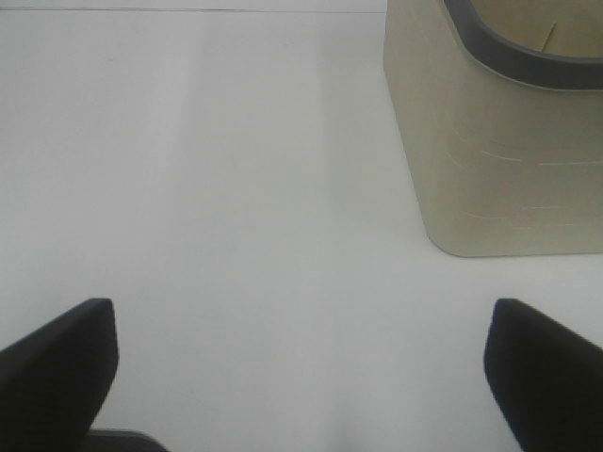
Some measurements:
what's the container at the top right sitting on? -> It's sitting on the white tiled surface.
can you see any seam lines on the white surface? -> Yes, there are thin seam lines running across it.
How far from the camera would you say the spot at pixel x=162, y=190 is? Roughly is fine. -> 47 centimetres
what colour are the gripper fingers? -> The gripper fingers are black.
is the spot at pixel x=291, y=213 behind the spot at pixel x=509, y=153 depth-wise -> yes
What's the camera depth reading for the beige bin at x=490, y=160? Roughly is fine. -> 32 centimetres
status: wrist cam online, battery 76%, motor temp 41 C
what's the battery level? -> 76%
distance from camera to the spot at pixel x=378, y=386? Roughly is fine. -> 35 centimetres
